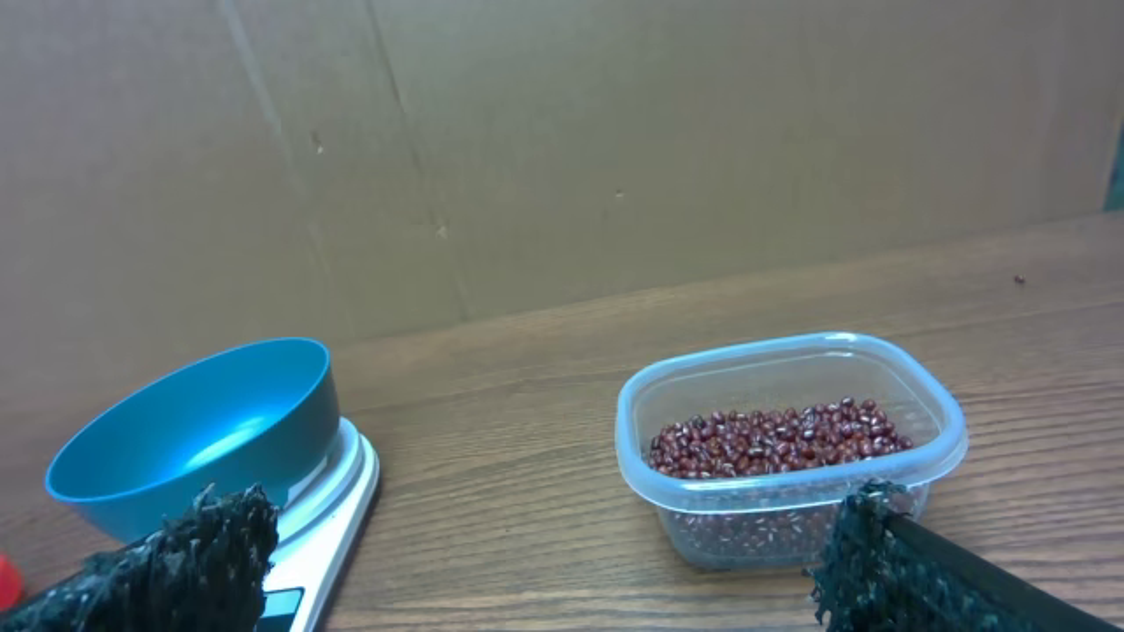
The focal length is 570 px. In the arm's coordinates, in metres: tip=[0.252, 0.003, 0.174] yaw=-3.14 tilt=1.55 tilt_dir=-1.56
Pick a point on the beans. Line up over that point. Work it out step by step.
Beans: at (784, 438)
Where the gripper would land: below the picture
Gap right in the picture: about 0.095 m
Gap up in the picture: about 0.186 m
Picture right, in the arm's axes = (cos(yaw), sin(yaw)) = (cos(-3.14), sin(-3.14)) = (-1.000, -0.002)
Picture up, in the arm's axes = (-sin(yaw), cos(yaw)) = (0.002, -1.000)
Move = gap right * picture right + gap up * picture up = 0.095 * (-1.000, -0.002) + 0.186 * (0.002, -1.000) = (-0.095, -0.186) m
Goal = tip + move = (0.252, 0.003) + (-0.095, -0.186) = (0.157, -0.183) m
Distance to move = sqrt((-0.095)^2 + (-0.186)^2) = 0.209 m
Already lined up (within 0.02 m)? 0.209 >= 0.02, so no
